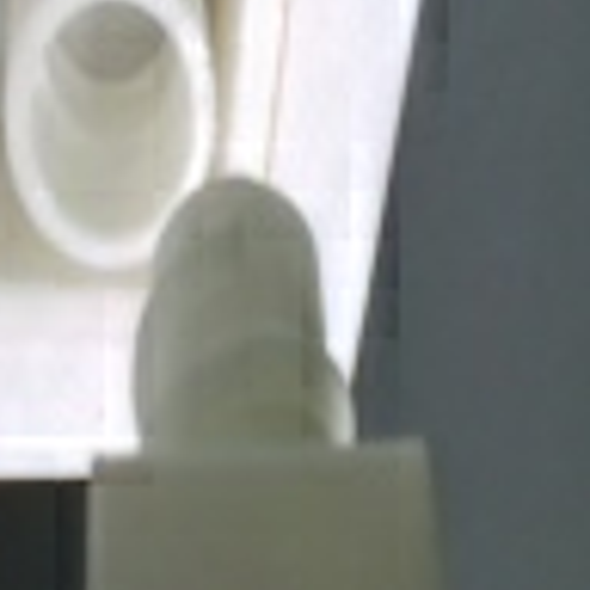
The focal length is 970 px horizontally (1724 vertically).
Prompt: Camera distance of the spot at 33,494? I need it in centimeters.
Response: about 21.8 centimeters

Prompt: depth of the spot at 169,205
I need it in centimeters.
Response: about 16.1 centimeters

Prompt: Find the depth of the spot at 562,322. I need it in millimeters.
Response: about 227 millimeters

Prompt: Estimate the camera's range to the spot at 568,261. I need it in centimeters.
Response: about 22.1 centimeters

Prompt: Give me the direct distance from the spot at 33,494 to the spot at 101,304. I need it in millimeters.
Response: about 63 millimeters

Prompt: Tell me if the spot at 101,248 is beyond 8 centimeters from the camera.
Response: yep

